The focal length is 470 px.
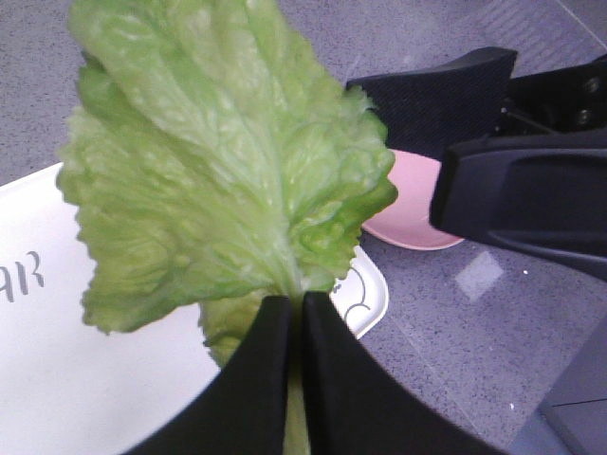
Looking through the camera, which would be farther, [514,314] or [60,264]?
[514,314]

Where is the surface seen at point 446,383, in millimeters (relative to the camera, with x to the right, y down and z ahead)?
(139, 156, 423)

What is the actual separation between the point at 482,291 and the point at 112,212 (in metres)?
0.444

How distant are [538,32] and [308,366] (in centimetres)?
81.4

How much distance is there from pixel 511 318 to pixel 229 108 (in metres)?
0.453

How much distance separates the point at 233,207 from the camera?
119 millimetres

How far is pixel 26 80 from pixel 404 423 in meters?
0.464

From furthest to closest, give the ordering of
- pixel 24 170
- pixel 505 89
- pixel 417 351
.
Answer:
pixel 417 351, pixel 24 170, pixel 505 89

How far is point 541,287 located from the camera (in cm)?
51.0

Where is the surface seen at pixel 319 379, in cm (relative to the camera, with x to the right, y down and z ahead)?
(0.5, 3.0, 8.4)

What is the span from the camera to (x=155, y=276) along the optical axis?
121 millimetres

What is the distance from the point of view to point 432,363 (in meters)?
0.427

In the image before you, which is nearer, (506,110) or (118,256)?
(118,256)

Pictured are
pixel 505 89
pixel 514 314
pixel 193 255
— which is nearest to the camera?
pixel 193 255

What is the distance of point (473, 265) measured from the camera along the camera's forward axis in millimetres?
494

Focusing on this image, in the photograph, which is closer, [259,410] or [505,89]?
[259,410]

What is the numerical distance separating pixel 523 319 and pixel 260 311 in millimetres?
460

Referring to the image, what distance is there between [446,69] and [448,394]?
33.1 cm

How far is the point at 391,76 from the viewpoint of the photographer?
0.176 m

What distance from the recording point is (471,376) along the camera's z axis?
0.434 m

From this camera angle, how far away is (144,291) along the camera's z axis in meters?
0.120

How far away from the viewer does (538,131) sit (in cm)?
17.6

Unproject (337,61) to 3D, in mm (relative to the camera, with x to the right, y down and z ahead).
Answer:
(55, -180, 568)
